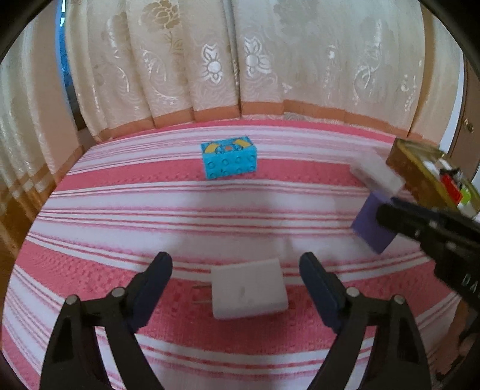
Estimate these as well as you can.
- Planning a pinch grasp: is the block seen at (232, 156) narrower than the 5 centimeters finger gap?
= Nope
